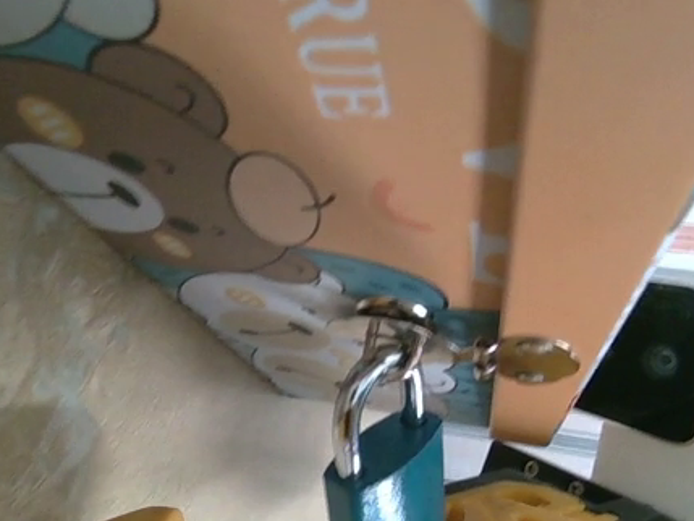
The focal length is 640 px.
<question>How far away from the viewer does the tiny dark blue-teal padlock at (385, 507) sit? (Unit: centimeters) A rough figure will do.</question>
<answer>Approximately 10 centimeters.</answer>
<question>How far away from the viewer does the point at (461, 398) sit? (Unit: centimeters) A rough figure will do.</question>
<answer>Approximately 13 centimeters.</answer>
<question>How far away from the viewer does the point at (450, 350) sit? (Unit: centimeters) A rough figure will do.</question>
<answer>Approximately 10 centimeters.</answer>
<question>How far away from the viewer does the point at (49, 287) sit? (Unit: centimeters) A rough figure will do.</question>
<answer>Approximately 8 centimeters.</answer>
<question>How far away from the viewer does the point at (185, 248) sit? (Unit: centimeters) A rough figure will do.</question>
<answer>Approximately 9 centimeters.</answer>
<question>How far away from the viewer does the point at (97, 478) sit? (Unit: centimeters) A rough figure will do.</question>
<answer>Approximately 10 centimeters.</answer>
